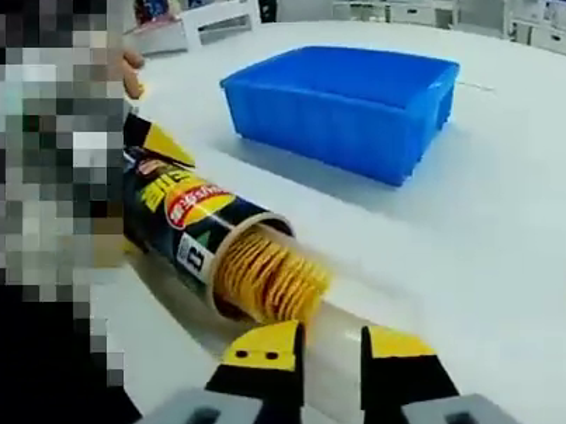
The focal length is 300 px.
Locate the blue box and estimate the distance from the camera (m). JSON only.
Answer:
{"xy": [340, 103], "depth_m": 0.220}

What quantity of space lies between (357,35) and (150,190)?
821mm

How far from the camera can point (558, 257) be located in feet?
0.48

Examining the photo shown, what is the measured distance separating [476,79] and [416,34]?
44.9cm

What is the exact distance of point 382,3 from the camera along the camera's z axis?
6.506 feet

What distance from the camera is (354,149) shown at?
24.6 centimetres

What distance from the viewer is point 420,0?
1.87 meters

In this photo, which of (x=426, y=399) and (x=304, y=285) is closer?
(x=426, y=399)

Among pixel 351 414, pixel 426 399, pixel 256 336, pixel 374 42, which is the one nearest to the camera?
pixel 426 399

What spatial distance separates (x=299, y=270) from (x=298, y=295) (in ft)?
0.04

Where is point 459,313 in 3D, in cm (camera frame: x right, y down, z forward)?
(10.3, 6.5, 14.8)

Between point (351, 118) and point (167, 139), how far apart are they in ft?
0.49

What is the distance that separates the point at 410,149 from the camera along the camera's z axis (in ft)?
0.72

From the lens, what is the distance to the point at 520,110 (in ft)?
1.00

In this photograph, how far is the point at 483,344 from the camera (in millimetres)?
129

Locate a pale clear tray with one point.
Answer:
[340,320]

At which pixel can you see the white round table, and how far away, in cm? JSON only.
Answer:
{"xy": [502, 208], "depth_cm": 19.6}

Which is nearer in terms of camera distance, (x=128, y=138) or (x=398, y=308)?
(x=398, y=308)

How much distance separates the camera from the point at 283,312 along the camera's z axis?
5.42 inches

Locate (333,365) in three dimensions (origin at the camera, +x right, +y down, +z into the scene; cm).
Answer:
(2.5, 8.6, 14.8)
